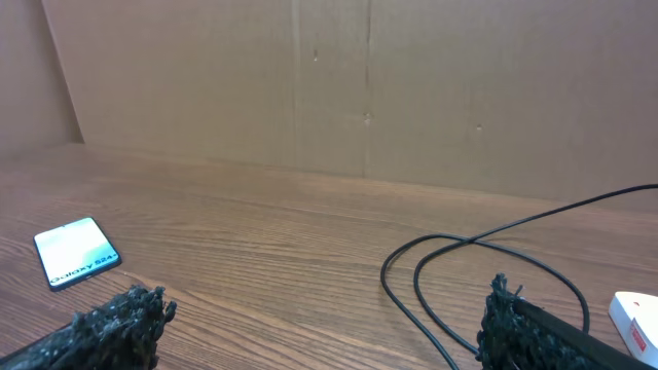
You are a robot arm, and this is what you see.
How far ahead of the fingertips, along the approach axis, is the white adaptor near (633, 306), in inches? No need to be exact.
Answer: 6 in.
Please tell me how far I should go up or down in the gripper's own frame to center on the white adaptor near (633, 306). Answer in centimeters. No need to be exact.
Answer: Down 16 cm.
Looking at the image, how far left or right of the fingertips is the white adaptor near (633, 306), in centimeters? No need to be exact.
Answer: Right 28 cm.
